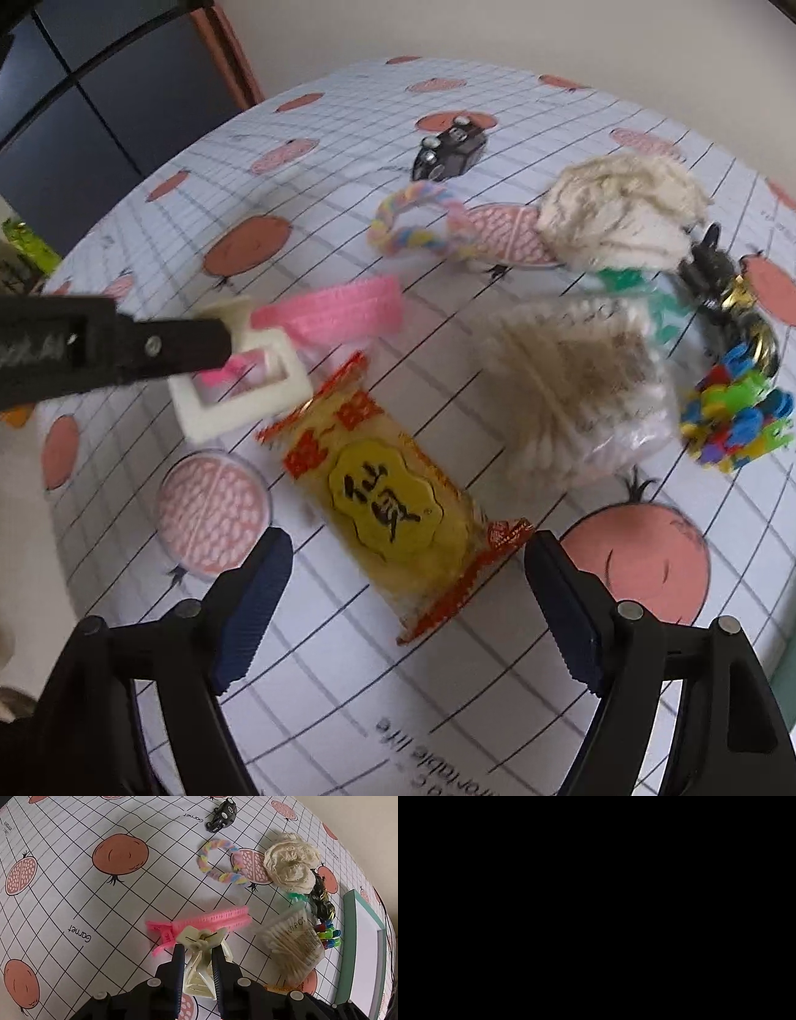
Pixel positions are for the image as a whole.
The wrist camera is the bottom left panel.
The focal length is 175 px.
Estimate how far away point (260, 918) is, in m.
0.205
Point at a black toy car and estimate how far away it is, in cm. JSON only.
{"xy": [223, 816], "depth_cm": 20.7}
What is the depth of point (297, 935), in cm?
17.4
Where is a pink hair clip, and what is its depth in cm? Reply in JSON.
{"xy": [206, 923], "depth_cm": 16.5}
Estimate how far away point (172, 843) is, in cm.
21.4
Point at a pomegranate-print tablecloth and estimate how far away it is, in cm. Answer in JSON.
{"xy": [83, 880], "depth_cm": 17.2}
